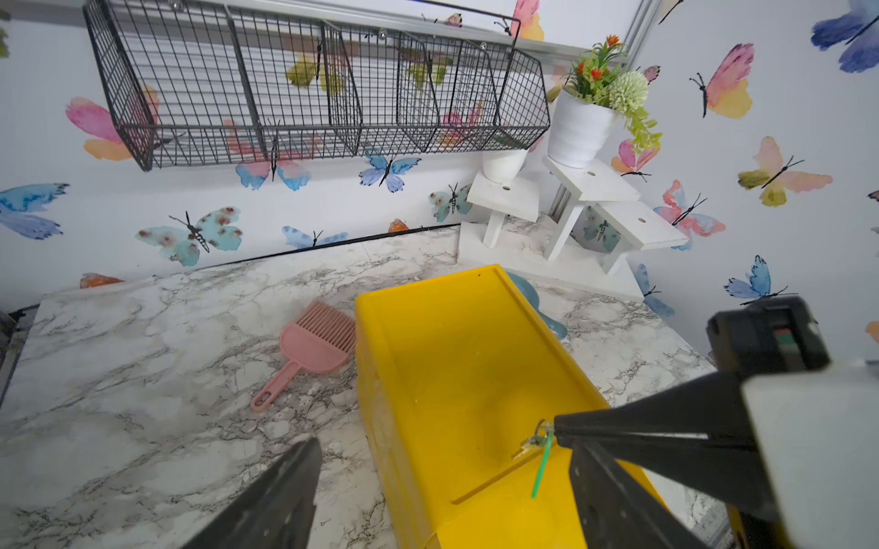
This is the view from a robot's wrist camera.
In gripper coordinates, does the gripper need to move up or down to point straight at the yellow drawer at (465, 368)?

down

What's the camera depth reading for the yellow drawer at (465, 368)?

approximately 0.280 m

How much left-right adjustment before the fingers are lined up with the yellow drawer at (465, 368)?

right by 0.020 m

